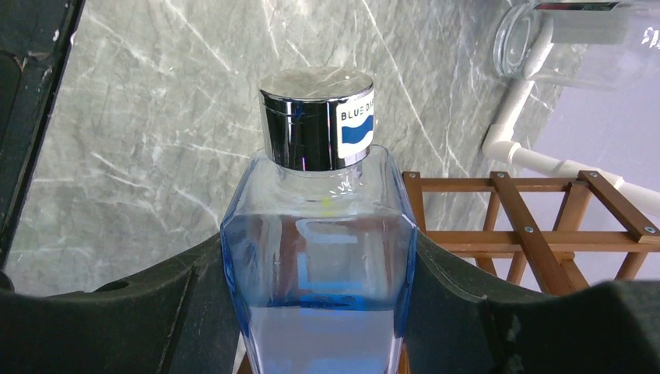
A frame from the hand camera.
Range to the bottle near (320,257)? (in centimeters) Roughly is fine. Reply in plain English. 10 cm or so.
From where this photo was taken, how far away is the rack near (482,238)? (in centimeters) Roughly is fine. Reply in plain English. Depth: 31 cm.
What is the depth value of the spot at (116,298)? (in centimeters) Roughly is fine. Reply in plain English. I'd estimate 6 cm.
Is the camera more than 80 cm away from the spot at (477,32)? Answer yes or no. no
